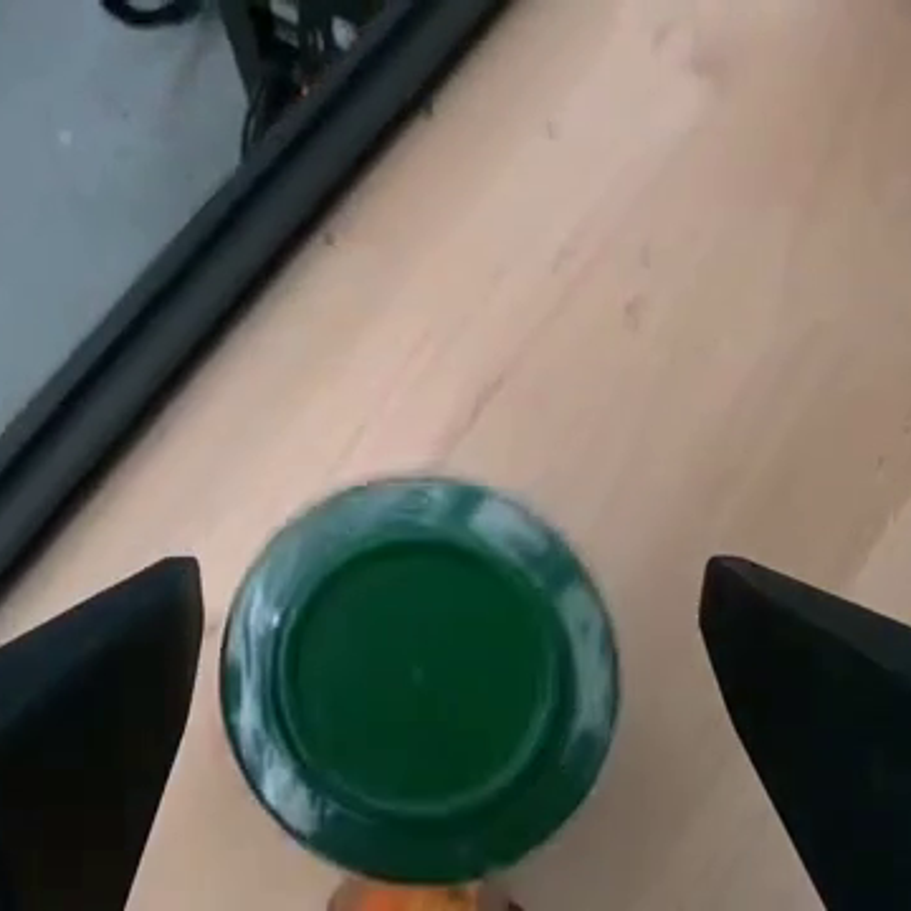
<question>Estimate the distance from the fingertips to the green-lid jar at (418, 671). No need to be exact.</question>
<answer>2 centimetres</answer>
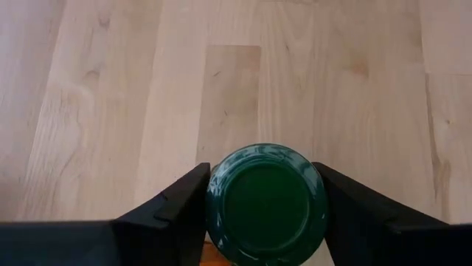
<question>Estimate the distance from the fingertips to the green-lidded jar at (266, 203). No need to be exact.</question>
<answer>3 centimetres</answer>
